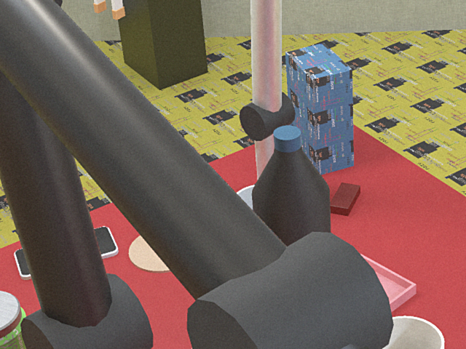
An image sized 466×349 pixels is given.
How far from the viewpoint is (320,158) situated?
158.4cm

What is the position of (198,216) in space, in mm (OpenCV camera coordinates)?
(-24, 29, 728)

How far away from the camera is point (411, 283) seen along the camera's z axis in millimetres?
1349

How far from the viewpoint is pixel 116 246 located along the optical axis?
1479 mm

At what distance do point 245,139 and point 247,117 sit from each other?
80.06 inches

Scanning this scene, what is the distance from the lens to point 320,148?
61.96 inches

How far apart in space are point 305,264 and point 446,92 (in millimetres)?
3033

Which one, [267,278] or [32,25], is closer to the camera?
[267,278]

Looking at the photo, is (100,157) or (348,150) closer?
(100,157)

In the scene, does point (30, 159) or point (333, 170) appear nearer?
point (30, 159)

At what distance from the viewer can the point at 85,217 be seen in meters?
1.028

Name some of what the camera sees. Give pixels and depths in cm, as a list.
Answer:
- box [322, 105]: 153.4 cm

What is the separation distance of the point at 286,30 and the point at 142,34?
2.107ft

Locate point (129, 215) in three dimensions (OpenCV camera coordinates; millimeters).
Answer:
(-76, 30, 767)

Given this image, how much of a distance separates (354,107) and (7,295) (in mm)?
2479

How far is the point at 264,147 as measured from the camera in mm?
1456

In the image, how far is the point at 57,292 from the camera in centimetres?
103.6

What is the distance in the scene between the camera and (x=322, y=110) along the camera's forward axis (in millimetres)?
1539
